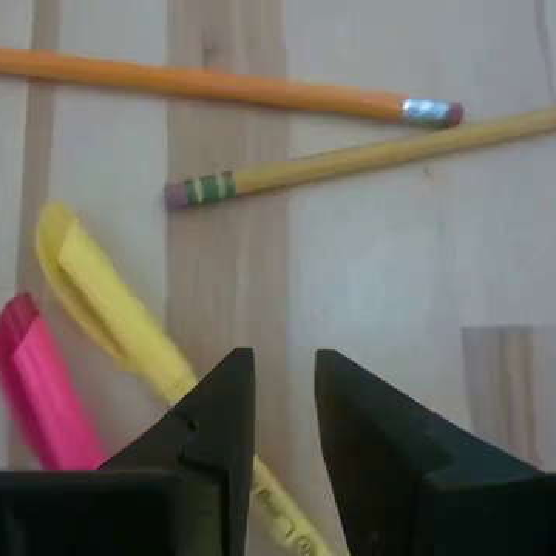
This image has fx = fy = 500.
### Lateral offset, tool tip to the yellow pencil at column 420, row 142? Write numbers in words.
two inches right

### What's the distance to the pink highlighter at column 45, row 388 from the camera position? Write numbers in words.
five inches

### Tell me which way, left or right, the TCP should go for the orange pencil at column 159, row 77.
left

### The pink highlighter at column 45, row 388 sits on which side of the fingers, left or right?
left

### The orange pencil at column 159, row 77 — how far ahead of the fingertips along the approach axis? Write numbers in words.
three inches

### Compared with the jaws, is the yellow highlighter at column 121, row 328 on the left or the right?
left

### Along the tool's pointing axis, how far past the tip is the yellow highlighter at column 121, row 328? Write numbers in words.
one inch

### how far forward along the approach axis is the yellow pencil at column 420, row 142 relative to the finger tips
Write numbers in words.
three inches

